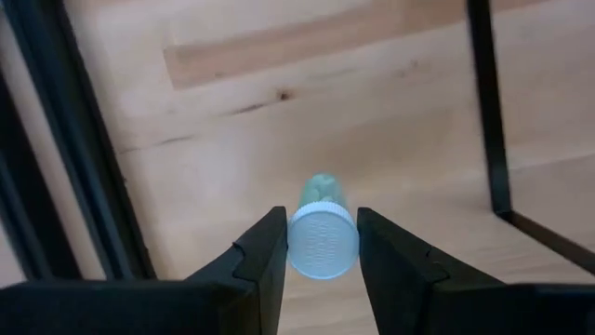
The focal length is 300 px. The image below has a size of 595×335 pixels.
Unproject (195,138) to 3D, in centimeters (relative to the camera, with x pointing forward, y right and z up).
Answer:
(18.7, -6.5, 2.0)

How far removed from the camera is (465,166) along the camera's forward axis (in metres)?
0.178

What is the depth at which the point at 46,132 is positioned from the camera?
0.191 meters

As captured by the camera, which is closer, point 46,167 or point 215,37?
point 215,37

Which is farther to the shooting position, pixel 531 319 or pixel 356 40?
pixel 356 40

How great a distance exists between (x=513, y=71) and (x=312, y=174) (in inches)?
4.99

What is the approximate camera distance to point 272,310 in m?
0.074

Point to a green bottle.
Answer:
(321, 190)

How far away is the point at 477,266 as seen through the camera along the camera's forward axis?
190 mm

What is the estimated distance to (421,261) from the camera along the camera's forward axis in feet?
0.221

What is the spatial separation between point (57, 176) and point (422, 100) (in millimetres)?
237

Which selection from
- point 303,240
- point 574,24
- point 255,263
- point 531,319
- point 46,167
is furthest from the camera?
point 46,167

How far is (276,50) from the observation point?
17.3 centimetres

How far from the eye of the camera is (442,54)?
16.7 centimetres

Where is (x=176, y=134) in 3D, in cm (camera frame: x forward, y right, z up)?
(18.8, -7.7, 2.2)

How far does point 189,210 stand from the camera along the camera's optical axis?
0.198 metres

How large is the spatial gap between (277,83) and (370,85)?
0.054 m

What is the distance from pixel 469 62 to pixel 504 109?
0.033 metres
